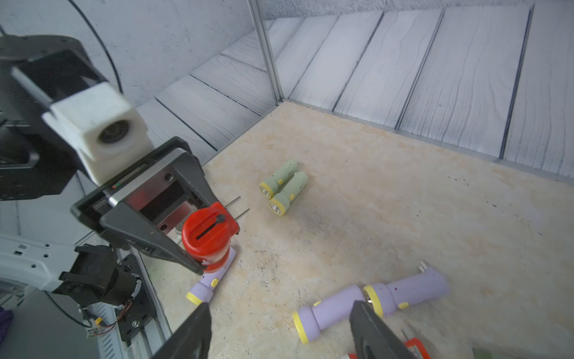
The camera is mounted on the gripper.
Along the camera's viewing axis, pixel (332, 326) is 0.33 m out.
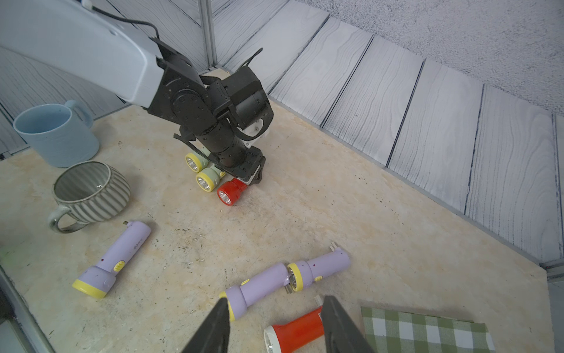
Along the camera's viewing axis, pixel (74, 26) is 0.16 m out.
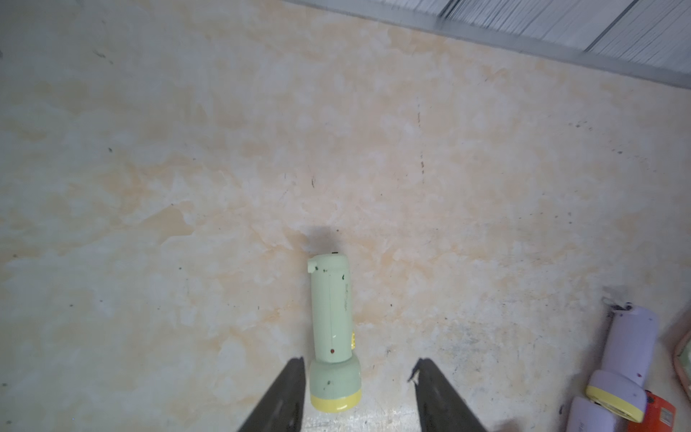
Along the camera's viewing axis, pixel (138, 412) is 0.20 m out.
